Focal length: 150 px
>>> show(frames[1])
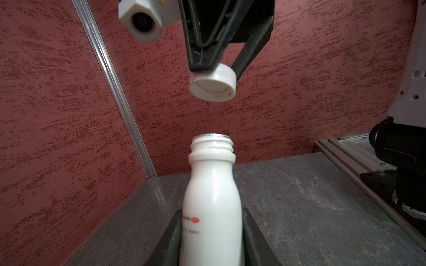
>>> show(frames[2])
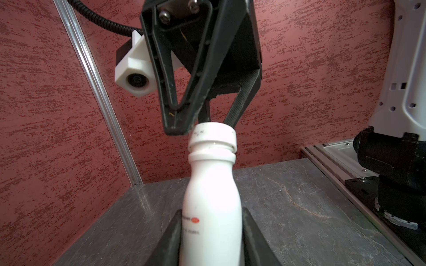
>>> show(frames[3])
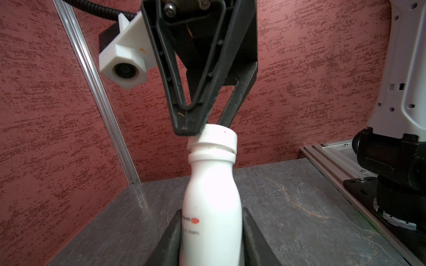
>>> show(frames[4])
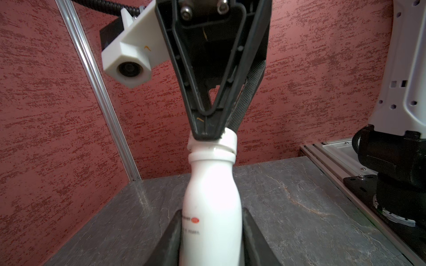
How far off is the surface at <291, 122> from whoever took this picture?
approx. 55.5 centimeters

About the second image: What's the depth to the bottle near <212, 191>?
approx. 7.7 centimeters

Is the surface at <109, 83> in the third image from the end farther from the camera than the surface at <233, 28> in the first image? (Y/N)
Y

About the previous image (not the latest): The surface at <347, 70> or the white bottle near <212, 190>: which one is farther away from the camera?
the surface at <347, 70>

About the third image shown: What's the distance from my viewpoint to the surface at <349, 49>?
approx. 47.0 centimeters

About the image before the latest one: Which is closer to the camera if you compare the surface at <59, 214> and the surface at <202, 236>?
the surface at <202, 236>

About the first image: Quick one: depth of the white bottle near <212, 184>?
approx. 7.9 centimeters

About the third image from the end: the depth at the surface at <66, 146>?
approx. 46.6 centimeters

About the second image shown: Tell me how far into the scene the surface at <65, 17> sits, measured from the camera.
approx. 52.5 centimeters

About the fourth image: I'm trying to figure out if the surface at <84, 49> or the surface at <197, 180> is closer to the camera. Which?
the surface at <197, 180>

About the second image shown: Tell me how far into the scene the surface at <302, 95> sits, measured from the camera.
approx. 52.4 centimeters

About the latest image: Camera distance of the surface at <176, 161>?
approx. 66.8 centimeters

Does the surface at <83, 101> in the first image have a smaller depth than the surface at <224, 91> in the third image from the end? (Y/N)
N

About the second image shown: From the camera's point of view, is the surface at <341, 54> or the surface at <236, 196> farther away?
the surface at <341, 54>

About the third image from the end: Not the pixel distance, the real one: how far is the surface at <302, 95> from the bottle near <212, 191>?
approx. 56.4 centimeters

